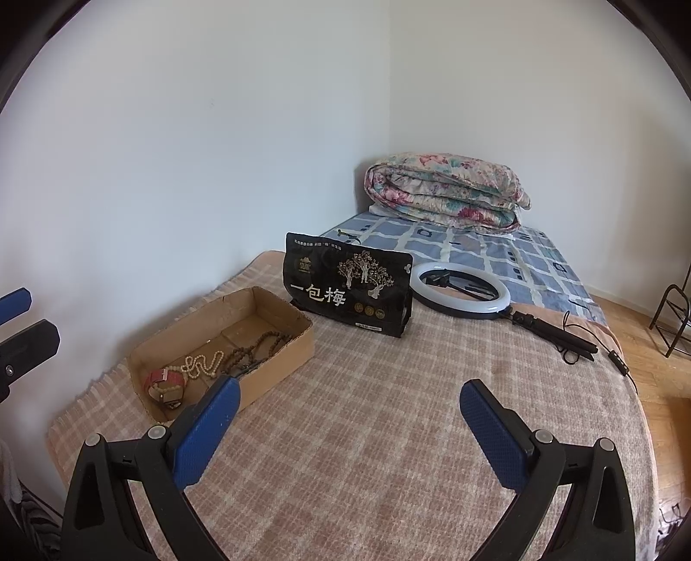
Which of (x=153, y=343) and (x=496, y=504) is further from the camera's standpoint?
(x=153, y=343)

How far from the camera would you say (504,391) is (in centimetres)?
33.2

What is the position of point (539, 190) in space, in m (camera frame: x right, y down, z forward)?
(1.118, -0.642, 1.155)

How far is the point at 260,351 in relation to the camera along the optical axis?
394mm

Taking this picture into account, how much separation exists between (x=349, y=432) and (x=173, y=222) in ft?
1.588

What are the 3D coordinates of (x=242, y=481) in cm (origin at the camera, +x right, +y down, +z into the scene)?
(-11.5, 20.0, 22.7)

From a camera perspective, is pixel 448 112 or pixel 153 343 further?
pixel 448 112

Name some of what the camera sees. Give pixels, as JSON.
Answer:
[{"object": "ring light", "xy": [460, 291]}]

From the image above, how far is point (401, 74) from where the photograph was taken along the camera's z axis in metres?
1.137

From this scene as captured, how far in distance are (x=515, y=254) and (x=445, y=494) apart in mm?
919

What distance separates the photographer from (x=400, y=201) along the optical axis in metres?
1.099

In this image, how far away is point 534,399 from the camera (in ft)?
1.014

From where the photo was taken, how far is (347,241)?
898mm

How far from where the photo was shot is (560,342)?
40.0 cm

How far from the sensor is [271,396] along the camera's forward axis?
0.333 meters

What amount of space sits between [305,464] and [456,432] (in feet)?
0.611

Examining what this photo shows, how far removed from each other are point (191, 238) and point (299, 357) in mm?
352
